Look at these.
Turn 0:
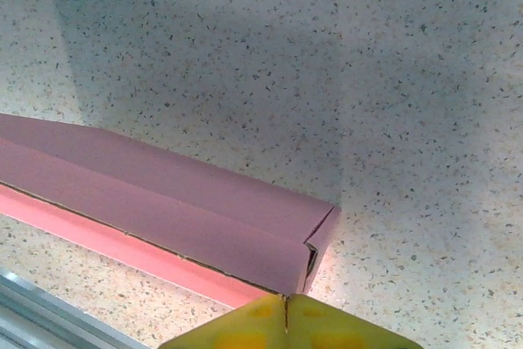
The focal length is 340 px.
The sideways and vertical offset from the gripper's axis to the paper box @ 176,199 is 0.04 m to the left and 0.01 m up.
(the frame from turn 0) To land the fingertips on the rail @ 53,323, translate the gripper 0.20 m to the left, 0.17 m down and 0.15 m forward.
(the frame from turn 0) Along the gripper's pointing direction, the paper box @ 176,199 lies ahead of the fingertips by 0.05 m.
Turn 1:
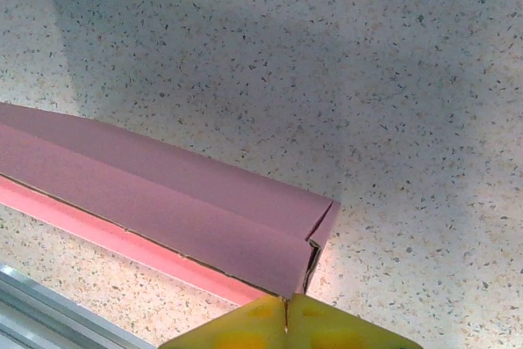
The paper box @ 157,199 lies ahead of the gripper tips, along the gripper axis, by 0.04 m.
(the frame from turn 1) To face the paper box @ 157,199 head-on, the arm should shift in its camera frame up.
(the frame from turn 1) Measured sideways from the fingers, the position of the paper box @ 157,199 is 0.05 m to the left.
